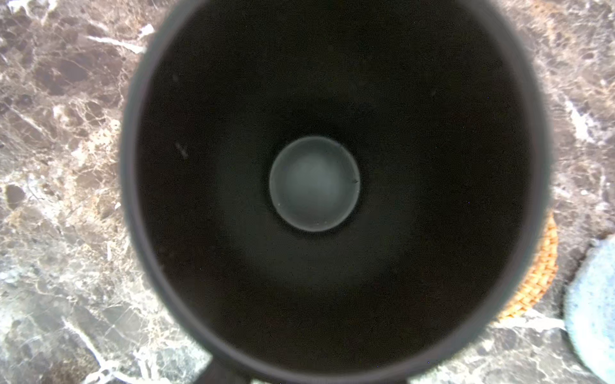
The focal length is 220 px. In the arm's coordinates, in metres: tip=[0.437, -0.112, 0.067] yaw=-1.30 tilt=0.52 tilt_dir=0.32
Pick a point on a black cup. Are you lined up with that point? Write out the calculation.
Black cup: pixel (353, 300)
Where the gripper would land: (299, 273)
Offset right in the picture ~ 0.019 m
Offset up in the picture ~ 0.016 m, after correcting for the viewing angle (in raw pixels, the point is below the landing spot)
Picture right, in the arm's axes = (cos(yaw), sin(yaw)) = (cos(-1.30), sin(-1.30)) = (0.267, -0.964)
Picture up, in the arm's axes = (-sin(yaw), cos(yaw)) = (0.964, 0.267)
Move = offset right * picture right + offset up * picture up = 0.019 * (0.267, -0.964) + 0.016 * (0.964, 0.267) = (0.020, -0.014) m
Target = tip + move = (0.437, -0.112) + (0.020, -0.014) = (0.457, -0.126) m
Length of the move = sqrt(0.020**2 + (-0.014)**2) = 0.024 m
Lined up (within 0.02 m)? 0.024 >= 0.02, so no
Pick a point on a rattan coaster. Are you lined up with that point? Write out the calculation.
Rattan coaster: pixel (535, 285)
Where the gripper would land: (299, 273)
Offset right in the picture ~ 0.153 m
Offset up in the picture ~ -0.005 m
Picture right, in the arm's axes = (cos(yaw), sin(yaw)) = (cos(-1.30), sin(-1.30)) = (0.267, -0.964)
Picture up, in the arm's axes = (-sin(yaw), cos(yaw)) = (0.964, 0.267)
Move = offset right * picture right + offset up * picture up = 0.153 * (0.267, -0.964) + (-0.005) * (0.964, 0.267) = (0.036, -0.149) m
Target = tip + move = (0.437, -0.112) + (0.036, -0.149) = (0.473, -0.261) m
Length of the move = sqrt(0.036**2 + (-0.149)**2) = 0.153 m
Lined up (within 0.02 m)? 0.153 >= 0.02, so no
